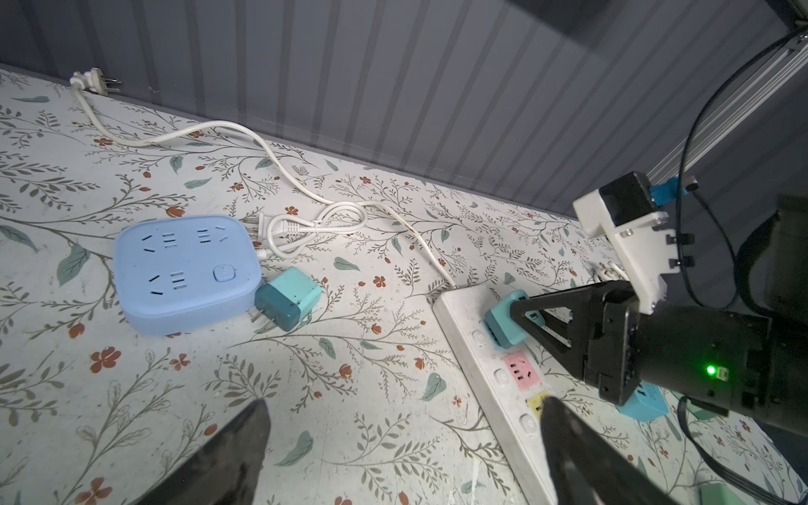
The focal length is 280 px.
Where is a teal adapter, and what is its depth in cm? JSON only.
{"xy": [287, 299], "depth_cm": 25.5}
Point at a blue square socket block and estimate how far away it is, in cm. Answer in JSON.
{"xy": [646, 405], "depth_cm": 33.7}
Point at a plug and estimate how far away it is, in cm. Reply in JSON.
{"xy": [91, 81], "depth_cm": 37.1}
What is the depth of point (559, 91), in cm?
50.7
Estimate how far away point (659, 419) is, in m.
0.37
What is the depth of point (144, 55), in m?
0.39
